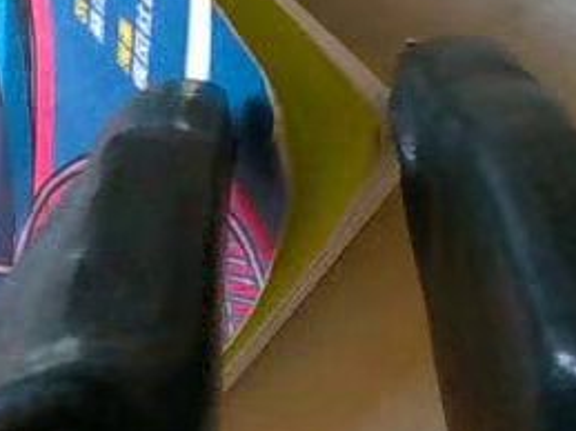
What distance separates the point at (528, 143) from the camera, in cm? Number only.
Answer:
7.1
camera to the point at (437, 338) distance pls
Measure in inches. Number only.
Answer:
3.3
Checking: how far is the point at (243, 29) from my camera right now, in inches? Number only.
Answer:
4.3
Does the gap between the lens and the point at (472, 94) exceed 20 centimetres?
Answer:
No.
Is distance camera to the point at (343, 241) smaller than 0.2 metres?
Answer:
Yes.
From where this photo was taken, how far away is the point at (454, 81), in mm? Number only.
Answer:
85
